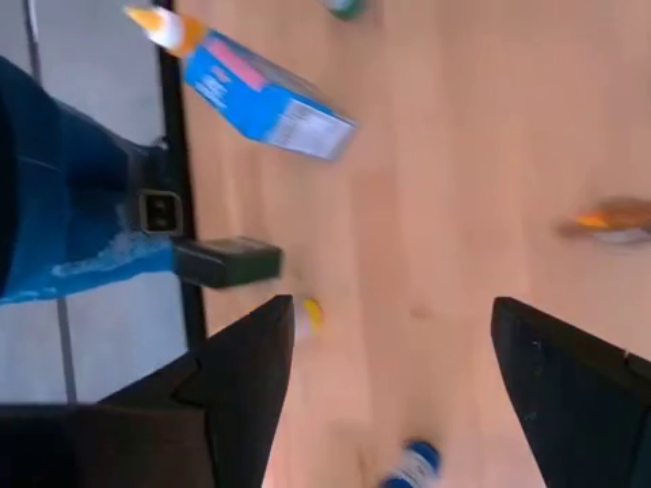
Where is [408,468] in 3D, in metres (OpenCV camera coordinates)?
(0.064, 0.172, 0.332)

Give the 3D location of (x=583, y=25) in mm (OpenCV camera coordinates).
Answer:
(181, -153, 293)

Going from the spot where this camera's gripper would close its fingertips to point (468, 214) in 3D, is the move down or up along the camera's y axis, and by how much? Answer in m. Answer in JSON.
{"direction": "up", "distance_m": 0.041}

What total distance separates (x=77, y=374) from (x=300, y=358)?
6.383 feet

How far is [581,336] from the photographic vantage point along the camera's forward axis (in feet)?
0.255

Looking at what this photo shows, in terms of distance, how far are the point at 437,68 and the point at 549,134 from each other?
0.337ft

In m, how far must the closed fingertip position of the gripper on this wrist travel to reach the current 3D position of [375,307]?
0.280

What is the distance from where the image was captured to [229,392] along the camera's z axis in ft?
0.222

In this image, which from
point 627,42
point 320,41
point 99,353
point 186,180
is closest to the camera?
point 627,42

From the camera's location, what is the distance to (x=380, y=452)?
15.34 inches

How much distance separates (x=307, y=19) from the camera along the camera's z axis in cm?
40.3

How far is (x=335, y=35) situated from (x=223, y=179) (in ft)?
0.592

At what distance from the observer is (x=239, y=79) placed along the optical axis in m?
0.285

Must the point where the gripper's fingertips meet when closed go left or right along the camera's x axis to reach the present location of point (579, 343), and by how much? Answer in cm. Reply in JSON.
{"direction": "right", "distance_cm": 2.7}

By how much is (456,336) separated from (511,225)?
0.325 ft

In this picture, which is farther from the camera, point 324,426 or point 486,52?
point 324,426

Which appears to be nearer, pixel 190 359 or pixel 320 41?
pixel 190 359

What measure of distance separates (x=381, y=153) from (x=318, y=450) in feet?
0.934

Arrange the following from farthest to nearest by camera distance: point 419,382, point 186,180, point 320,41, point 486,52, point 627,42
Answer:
point 186,180, point 320,41, point 419,382, point 486,52, point 627,42

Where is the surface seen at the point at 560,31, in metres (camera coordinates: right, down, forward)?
(0.168, -0.152, 0.300)

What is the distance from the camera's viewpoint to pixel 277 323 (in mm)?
89

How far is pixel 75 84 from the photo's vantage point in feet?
6.038

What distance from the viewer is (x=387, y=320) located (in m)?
0.380

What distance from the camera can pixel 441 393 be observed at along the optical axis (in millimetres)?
359

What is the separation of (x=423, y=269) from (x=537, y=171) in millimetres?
115

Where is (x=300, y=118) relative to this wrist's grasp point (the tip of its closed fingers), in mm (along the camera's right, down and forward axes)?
(-35, -108, 208)

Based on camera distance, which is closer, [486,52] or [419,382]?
[486,52]
